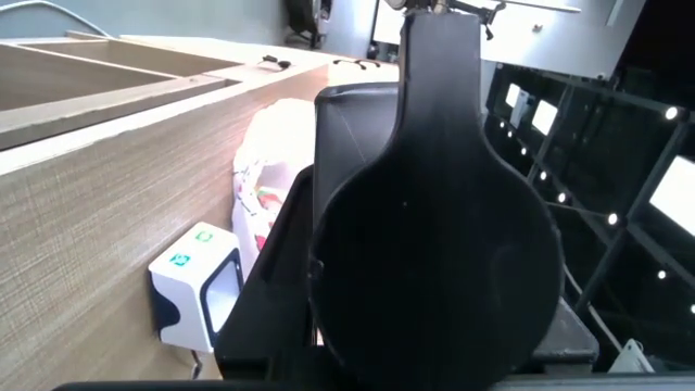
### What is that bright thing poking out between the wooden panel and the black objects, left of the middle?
White plastic or cloth with a colourful print

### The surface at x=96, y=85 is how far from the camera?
65.5 cm

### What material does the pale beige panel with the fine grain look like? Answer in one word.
Wood

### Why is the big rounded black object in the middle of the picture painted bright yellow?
It isn't yellow; it's black.

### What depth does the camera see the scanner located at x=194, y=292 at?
35.0 cm

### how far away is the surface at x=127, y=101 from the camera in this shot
41.2 cm

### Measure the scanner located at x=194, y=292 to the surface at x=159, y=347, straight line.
12.3 cm

